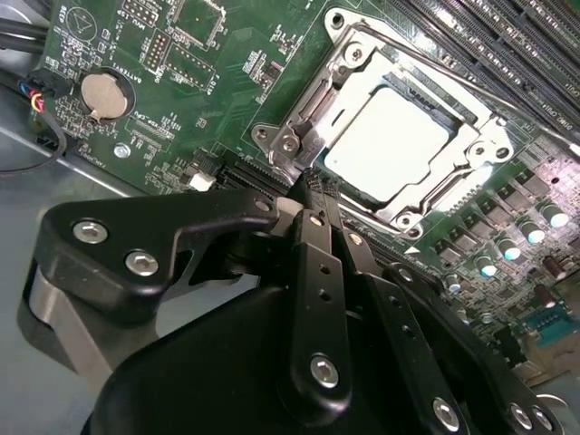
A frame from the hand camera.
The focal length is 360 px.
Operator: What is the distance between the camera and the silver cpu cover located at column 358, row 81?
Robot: ~5.6 in
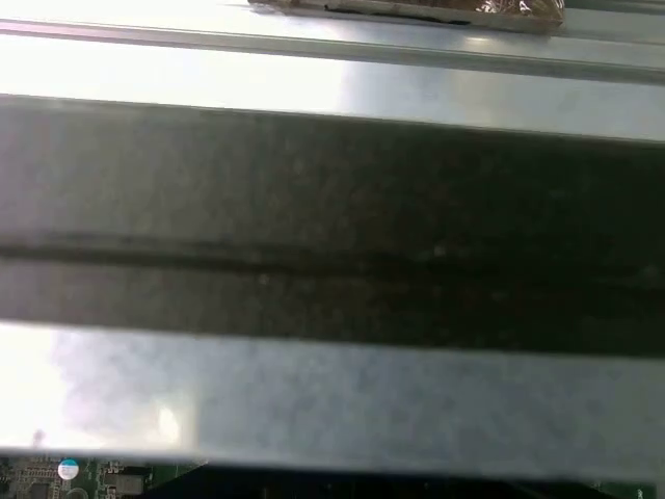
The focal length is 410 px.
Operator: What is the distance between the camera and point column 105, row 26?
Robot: ~8.0 in
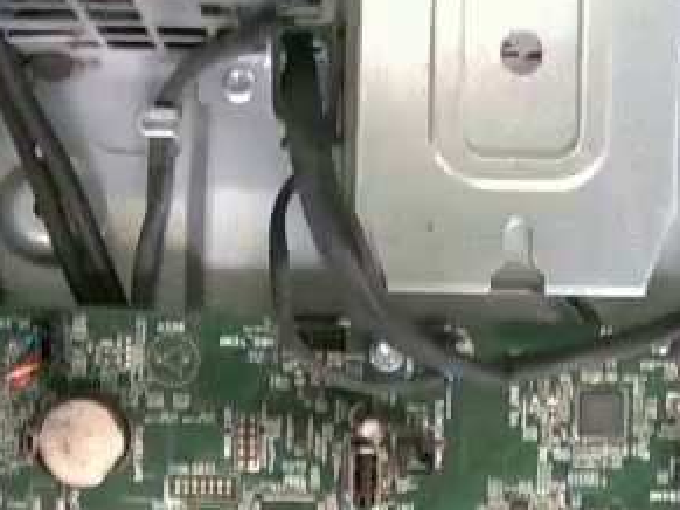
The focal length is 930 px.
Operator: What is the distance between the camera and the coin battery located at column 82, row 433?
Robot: ~8.2 in
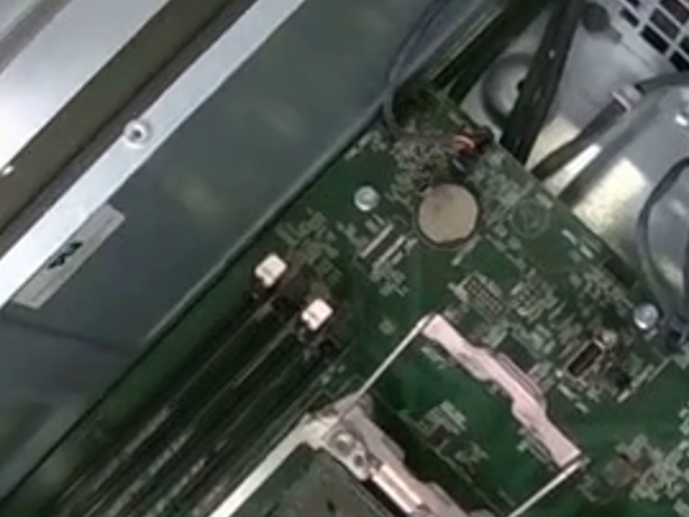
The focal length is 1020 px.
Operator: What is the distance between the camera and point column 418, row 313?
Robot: ~13.3 in
